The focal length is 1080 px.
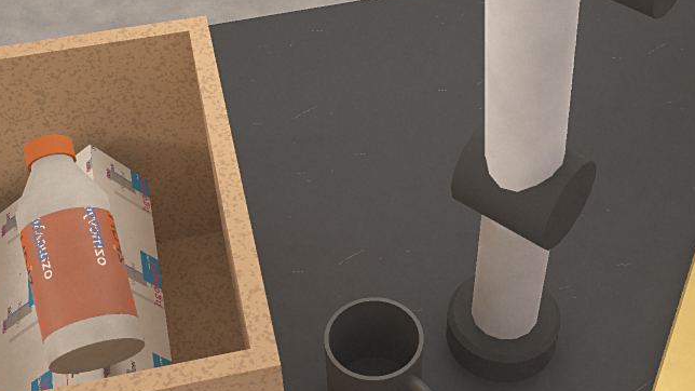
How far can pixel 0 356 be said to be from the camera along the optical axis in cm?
73.8

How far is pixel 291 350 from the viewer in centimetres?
83.9

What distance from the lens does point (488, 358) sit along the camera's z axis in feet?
2.597

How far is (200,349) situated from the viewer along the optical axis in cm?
83.8

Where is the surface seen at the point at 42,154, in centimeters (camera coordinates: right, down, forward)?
(-18.8, -2.5, 67.1)

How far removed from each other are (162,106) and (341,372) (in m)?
0.238

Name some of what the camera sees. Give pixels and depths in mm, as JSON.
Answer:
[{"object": "bottle", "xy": [75, 263], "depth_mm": 632}, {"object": "mug", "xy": [375, 352], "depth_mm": 823}]

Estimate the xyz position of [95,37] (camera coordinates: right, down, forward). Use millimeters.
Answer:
(-175, -110, 754)

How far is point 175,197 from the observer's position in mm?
875

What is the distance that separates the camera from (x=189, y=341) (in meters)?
0.843

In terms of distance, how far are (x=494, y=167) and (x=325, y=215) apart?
28.4cm

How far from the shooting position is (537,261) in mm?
736

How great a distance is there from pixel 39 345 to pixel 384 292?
11.08 inches

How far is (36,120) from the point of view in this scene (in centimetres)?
78.6
